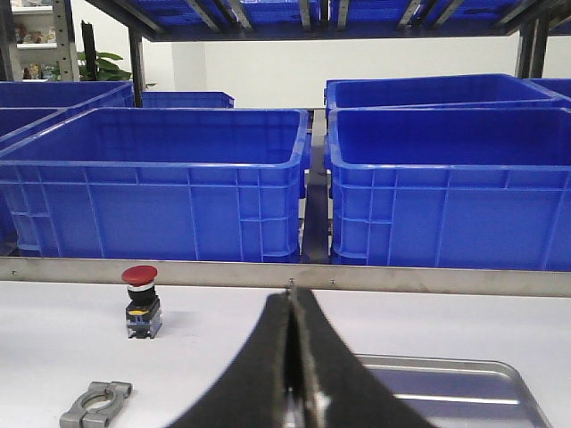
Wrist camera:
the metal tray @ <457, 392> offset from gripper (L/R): 16 cm right.
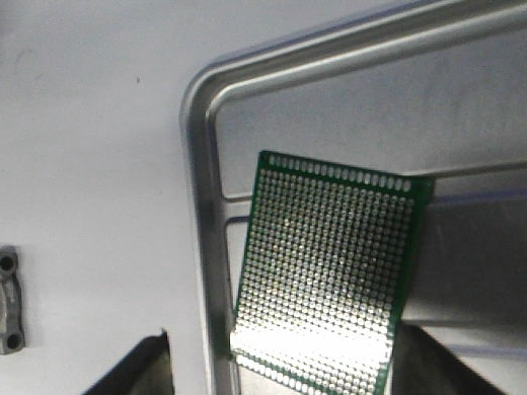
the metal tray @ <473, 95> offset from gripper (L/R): 5 cm right.
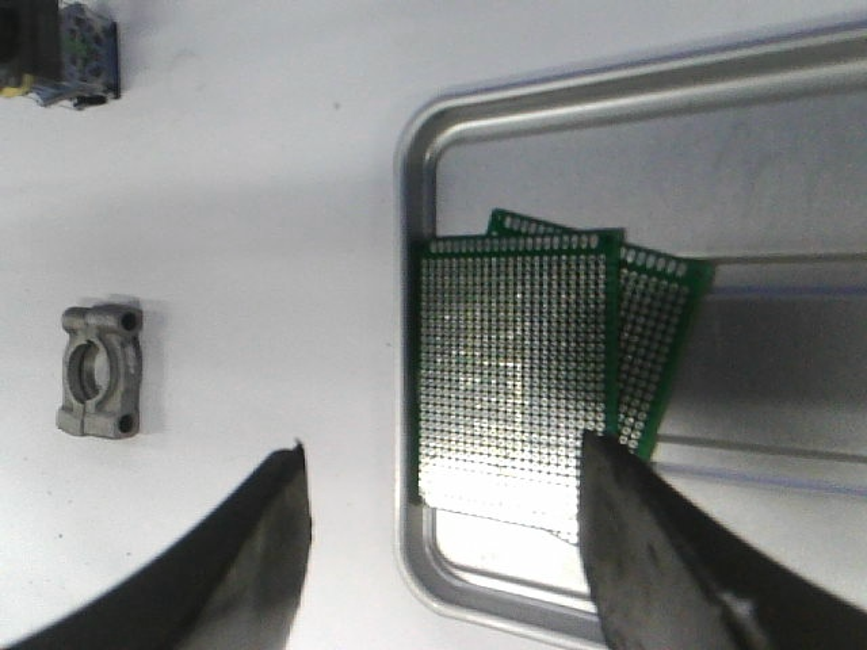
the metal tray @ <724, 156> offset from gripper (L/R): 7 cm right.
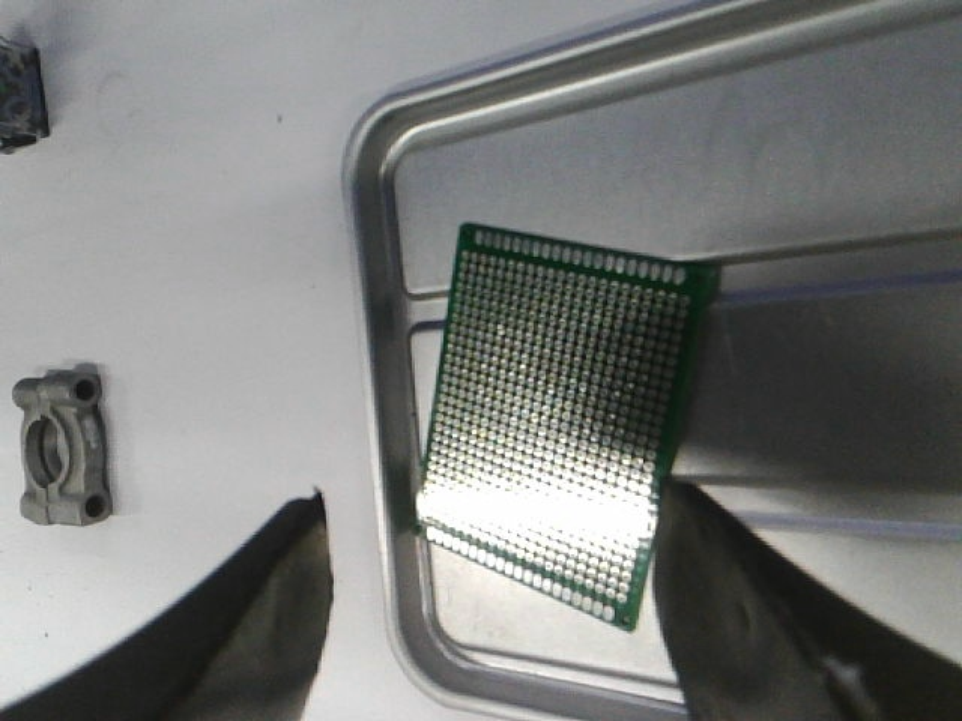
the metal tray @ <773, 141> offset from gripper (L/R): 5 cm right.
